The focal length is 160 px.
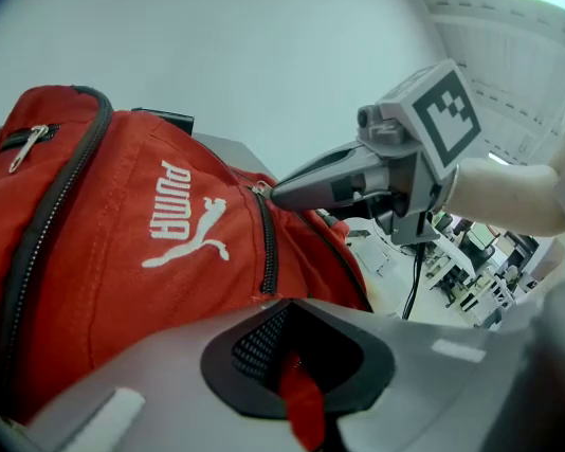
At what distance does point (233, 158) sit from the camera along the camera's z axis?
507 millimetres

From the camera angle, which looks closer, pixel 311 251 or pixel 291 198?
pixel 291 198

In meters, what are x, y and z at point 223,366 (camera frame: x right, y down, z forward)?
(-0.020, 0.048, 0.042)

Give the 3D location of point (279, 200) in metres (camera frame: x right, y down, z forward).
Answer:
(-0.003, -0.025, 0.153)

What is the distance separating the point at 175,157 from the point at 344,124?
1.23 m

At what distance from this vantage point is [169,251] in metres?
0.07

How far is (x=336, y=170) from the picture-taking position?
12.4cm

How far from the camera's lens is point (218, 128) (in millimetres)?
702

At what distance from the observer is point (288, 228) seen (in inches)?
9.48

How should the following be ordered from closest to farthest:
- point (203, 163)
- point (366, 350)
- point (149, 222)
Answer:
point (366, 350) < point (149, 222) < point (203, 163)

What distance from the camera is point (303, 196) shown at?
14.1cm

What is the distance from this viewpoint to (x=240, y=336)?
0.06 m

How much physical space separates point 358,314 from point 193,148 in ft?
0.61

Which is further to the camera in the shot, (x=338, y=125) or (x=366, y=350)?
(x=338, y=125)

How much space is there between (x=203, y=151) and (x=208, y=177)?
0.04m

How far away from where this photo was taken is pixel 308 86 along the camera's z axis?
72.5 centimetres

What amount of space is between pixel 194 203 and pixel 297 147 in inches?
39.56

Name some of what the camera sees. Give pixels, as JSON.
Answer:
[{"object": "short zipper", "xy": [266, 247]}]
